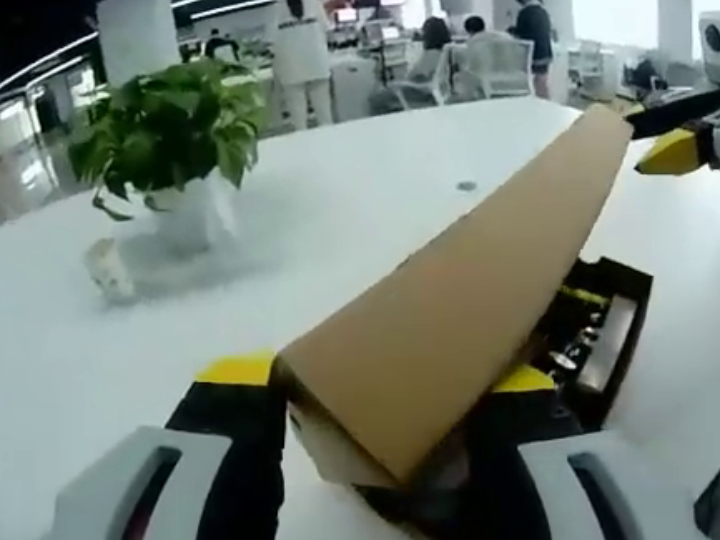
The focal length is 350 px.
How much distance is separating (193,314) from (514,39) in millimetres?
3276

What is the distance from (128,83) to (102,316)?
1.142 feet

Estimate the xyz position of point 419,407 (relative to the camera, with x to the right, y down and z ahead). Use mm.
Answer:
(13, 32, 76)

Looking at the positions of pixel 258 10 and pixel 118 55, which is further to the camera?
pixel 258 10

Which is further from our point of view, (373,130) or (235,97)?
(373,130)

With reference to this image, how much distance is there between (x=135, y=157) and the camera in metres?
0.38

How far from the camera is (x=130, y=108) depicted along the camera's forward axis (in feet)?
1.23

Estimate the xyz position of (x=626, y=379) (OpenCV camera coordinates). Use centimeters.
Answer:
(25.9, 12.3, 26.5)

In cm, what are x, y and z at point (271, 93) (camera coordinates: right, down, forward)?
(-84.8, -162.5, 293.9)

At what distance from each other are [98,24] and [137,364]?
5683 millimetres

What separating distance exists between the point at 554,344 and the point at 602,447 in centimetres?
21.9

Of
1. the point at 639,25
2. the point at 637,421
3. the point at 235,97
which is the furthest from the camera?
the point at 639,25

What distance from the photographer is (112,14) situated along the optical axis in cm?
312.0

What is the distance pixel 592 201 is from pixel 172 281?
1.749 feet

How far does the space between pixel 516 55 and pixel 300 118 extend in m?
2.03

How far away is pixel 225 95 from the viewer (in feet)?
1.52

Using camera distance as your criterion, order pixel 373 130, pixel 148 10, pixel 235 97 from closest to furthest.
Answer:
pixel 235 97, pixel 373 130, pixel 148 10

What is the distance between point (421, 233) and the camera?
0.52 m

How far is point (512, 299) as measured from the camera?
98 mm

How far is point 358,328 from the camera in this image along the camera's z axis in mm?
90

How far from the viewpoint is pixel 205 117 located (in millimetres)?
434

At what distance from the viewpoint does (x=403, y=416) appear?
74 mm

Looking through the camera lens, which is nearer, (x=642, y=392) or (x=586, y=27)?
(x=642, y=392)
